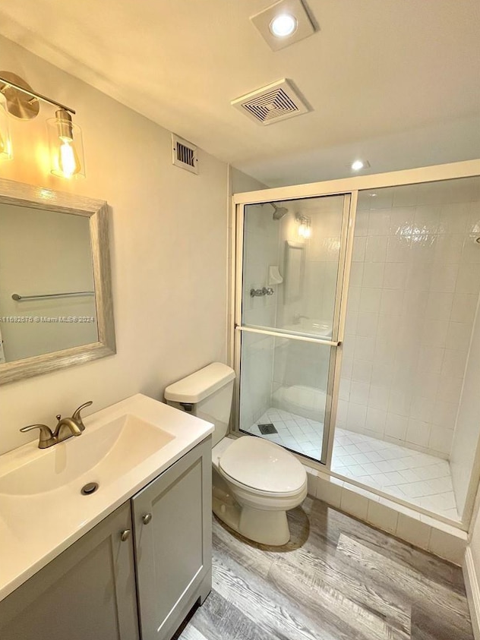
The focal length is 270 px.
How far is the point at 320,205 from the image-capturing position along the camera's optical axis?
5.90ft

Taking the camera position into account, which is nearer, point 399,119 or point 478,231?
point 399,119

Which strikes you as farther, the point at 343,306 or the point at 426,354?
the point at 426,354

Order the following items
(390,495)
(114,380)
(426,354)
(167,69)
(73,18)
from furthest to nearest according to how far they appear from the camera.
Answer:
(426,354), (390,495), (114,380), (167,69), (73,18)

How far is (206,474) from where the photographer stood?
1.17m

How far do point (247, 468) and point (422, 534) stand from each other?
104 cm

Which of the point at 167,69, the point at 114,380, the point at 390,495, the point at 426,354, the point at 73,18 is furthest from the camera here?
the point at 426,354

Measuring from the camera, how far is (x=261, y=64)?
0.95 metres

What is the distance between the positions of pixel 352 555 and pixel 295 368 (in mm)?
1222

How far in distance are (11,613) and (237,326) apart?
167cm

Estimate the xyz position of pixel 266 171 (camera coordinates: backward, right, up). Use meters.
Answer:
(-2.01, 0.19, 1.09)

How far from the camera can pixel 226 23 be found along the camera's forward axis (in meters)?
0.79

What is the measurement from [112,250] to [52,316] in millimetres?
372

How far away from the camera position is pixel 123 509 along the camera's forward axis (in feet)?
2.69

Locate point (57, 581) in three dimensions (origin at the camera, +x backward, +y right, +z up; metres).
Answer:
(-0.68, -0.46, -0.65)

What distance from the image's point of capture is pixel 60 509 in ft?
2.61

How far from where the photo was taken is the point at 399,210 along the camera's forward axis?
6.83 ft

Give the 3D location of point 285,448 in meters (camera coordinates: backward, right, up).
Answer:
(-2.08, 0.35, -0.98)

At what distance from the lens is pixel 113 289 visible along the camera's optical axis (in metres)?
1.23

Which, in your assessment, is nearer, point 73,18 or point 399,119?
point 73,18

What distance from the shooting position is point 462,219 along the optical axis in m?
1.90

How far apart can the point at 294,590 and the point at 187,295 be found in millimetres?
1589

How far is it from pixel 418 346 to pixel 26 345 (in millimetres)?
2458
